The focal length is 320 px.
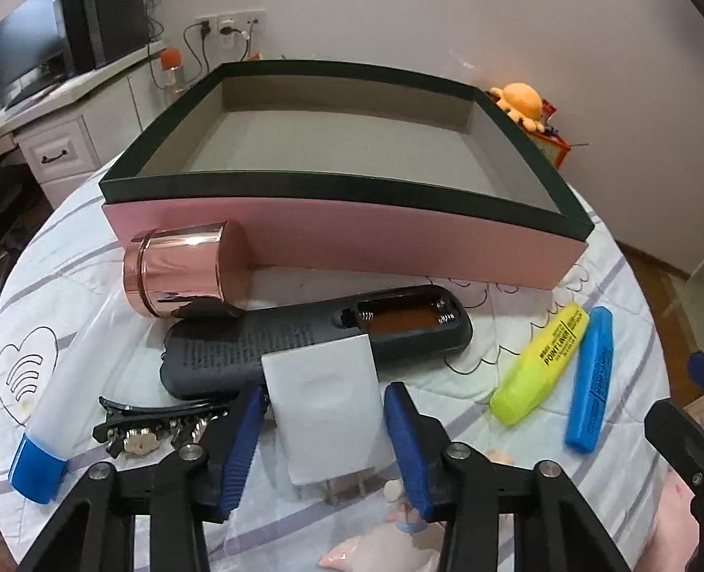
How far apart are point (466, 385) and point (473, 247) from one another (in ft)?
0.235

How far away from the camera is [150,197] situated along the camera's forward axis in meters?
0.132

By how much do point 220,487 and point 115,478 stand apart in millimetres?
29

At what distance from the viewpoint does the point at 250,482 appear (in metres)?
0.105

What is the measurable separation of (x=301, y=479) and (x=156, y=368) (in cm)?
8.6

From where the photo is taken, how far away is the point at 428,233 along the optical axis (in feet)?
0.513

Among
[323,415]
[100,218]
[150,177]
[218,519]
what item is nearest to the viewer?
[218,519]

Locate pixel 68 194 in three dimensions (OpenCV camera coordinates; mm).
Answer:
(-841, -302, 651)

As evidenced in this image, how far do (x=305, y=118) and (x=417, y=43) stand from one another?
0.893 m

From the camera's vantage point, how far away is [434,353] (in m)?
0.142

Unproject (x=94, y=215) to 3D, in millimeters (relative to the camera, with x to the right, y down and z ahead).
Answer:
(-193, -58, 181)

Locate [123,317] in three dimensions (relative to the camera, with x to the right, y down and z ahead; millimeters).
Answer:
(-121, 15, 138)

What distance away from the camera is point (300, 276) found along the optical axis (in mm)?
170

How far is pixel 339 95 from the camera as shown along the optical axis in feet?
0.970

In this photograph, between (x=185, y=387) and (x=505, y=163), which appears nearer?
(x=185, y=387)

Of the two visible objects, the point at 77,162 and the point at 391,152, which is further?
the point at 77,162

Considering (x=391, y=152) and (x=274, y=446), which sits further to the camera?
(x=391, y=152)

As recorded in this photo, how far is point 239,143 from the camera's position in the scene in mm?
247

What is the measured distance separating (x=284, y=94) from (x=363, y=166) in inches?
5.59

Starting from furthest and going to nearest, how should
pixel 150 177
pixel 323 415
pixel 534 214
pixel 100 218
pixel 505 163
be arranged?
1. pixel 505 163
2. pixel 100 218
3. pixel 534 214
4. pixel 150 177
5. pixel 323 415

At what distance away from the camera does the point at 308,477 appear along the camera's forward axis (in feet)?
0.324

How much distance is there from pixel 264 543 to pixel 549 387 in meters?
0.149

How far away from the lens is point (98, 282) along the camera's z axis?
147 mm
